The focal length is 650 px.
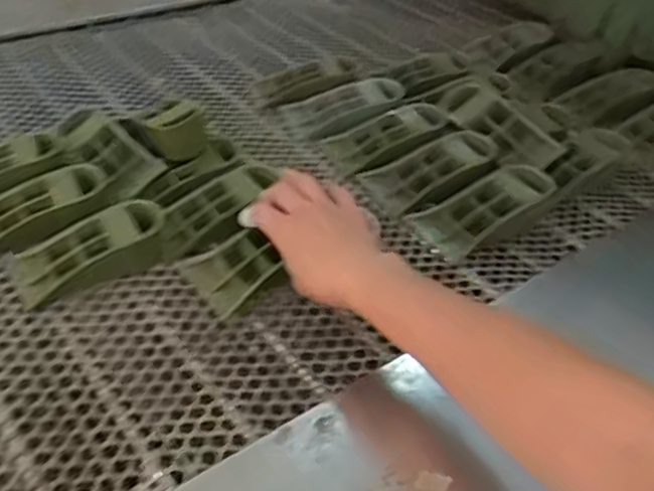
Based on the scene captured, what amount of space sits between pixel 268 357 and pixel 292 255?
0.084 meters

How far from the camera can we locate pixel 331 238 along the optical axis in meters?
0.482

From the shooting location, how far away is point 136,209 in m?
0.574

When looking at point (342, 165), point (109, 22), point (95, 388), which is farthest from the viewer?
point (109, 22)

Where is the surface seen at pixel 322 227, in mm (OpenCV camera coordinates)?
(-3, -13, 492)

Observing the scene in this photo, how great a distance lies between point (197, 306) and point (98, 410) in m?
0.117

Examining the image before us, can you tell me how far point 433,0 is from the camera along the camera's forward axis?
1.136 metres

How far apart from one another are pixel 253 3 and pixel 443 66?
1.256ft

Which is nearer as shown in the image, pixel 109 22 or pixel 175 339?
pixel 175 339

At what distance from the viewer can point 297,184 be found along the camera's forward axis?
55.4 centimetres

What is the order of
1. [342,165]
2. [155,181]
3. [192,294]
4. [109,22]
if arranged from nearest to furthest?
[192,294] < [155,181] < [342,165] < [109,22]

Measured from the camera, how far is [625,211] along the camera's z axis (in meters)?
0.687

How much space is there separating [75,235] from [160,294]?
0.302 feet

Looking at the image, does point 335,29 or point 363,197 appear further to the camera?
point 335,29

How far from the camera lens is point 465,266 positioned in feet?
2.001

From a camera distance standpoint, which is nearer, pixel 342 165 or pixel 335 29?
pixel 342 165

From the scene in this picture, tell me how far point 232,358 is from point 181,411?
0.060 meters

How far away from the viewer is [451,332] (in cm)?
39.4

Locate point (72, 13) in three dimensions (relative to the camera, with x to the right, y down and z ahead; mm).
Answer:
(-383, -350, 986)

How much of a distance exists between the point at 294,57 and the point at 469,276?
1.670 ft

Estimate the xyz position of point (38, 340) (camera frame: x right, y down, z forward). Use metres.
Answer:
(-0.223, 0.073, 0.505)

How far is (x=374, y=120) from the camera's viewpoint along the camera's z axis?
0.767 meters

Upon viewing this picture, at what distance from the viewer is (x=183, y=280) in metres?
0.574
